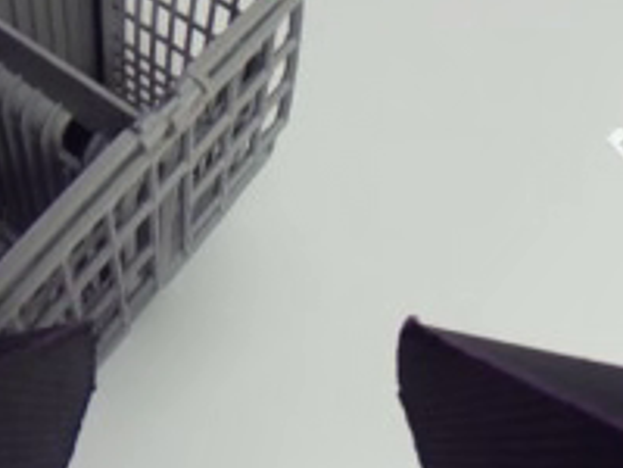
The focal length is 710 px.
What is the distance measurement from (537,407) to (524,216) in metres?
0.23

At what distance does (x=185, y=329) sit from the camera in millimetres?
244

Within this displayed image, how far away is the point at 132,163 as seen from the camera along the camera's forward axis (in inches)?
5.98

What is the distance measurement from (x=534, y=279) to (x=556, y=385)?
216mm

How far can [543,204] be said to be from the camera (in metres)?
0.30

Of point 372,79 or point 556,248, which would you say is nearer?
point 556,248

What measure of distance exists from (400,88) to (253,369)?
0.15 m

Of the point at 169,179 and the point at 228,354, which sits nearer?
the point at 169,179

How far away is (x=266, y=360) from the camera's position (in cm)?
24.5

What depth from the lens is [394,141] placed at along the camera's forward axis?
0.30m

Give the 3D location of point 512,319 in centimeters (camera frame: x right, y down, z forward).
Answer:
(7.9, 3.5, 27.2)

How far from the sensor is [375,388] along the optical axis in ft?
0.81

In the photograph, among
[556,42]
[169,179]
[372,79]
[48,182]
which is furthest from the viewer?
[556,42]

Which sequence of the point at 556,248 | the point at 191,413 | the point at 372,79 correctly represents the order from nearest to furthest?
1. the point at 191,413
2. the point at 556,248
3. the point at 372,79

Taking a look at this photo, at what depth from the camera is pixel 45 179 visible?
194 mm

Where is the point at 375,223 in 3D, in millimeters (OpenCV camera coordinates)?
(25, -4, 280)

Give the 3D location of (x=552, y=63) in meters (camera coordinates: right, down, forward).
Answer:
(0.126, -0.085, 0.345)

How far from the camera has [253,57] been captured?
0.567 feet

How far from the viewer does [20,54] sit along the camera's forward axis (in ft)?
0.56

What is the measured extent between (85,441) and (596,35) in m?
0.33

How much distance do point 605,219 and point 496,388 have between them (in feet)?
0.81

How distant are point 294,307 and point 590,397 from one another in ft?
0.62

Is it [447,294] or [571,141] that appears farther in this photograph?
[571,141]
